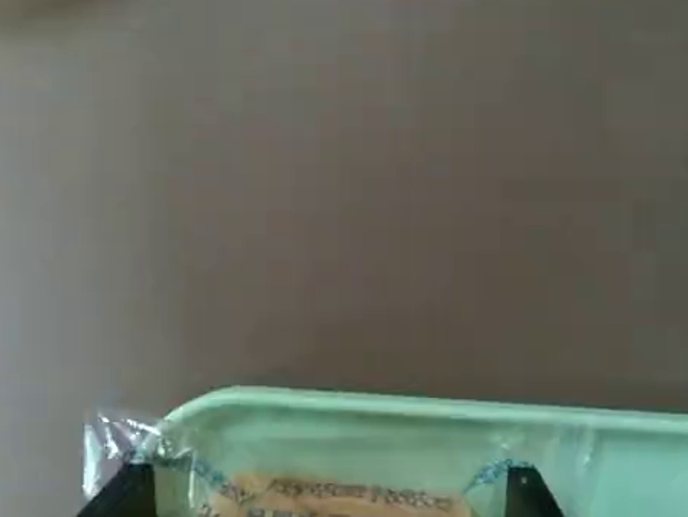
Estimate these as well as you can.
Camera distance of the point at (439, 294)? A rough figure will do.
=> I'd estimate 0.16 m.
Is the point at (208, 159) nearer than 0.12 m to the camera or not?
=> no
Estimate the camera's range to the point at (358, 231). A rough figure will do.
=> Roughly 0.16 m.
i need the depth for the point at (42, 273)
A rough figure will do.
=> Approximately 0.17 m.
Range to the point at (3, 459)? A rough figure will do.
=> Around 0.18 m.
